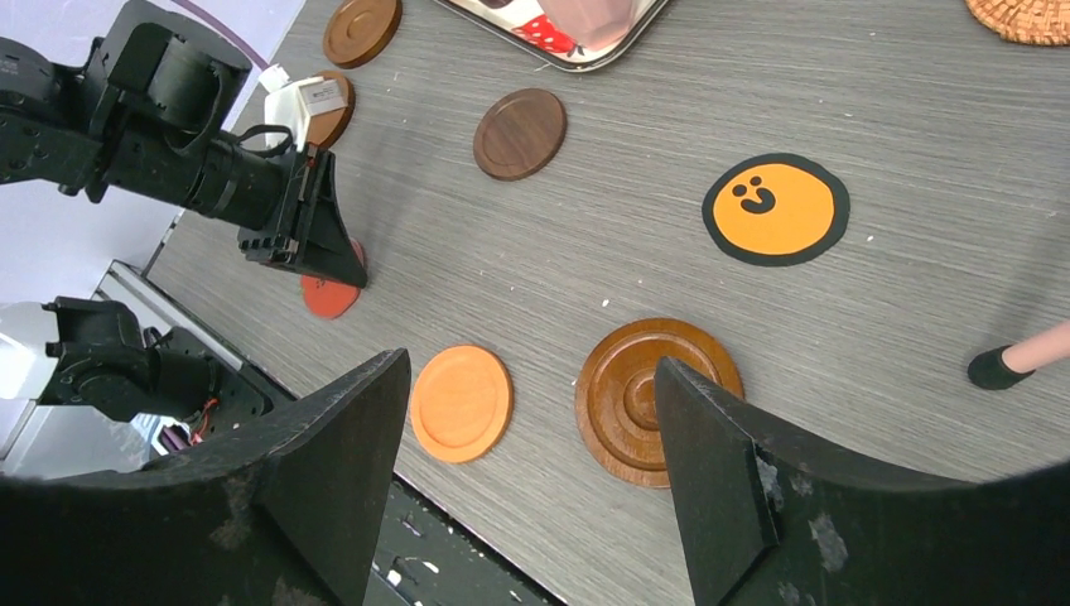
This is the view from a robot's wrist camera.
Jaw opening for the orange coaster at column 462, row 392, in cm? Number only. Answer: 9.0
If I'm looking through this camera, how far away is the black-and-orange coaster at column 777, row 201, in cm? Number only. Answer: 36.4
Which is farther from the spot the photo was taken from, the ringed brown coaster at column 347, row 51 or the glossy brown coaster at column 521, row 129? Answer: ringed brown coaster
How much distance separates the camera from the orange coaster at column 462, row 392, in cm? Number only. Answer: 42.2
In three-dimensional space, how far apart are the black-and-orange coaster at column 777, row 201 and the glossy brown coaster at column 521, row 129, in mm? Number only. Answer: 224
